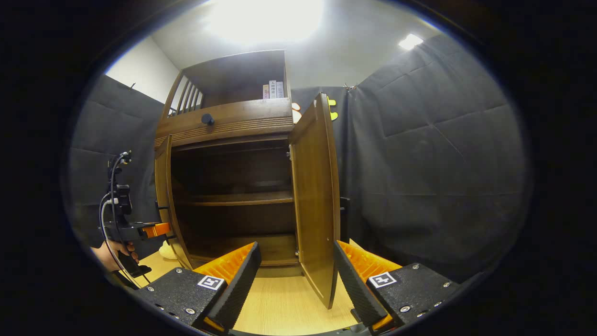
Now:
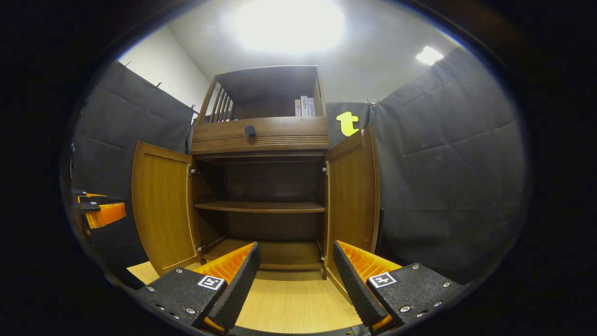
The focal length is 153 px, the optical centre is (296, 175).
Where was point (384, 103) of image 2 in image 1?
[362, 86]
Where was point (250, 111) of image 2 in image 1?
[219, 101]
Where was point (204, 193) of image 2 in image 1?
[175, 188]
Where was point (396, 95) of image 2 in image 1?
[374, 77]
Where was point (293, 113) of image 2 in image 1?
[262, 99]
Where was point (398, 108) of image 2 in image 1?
[377, 89]
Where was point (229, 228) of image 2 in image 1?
[203, 223]
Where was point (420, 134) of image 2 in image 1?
[401, 115]
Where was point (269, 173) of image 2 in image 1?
[239, 164]
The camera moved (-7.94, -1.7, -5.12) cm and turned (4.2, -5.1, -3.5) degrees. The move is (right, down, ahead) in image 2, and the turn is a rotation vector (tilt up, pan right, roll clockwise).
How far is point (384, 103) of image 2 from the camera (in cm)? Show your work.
In image 1: (362, 86)
Lens distortion: too large to triangulate
Estimated depth ~ 104.9 cm
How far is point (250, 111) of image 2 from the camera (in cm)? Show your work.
In image 1: (219, 101)
Lens distortion: too large to triangulate
Estimated depth ~ 91.1 cm
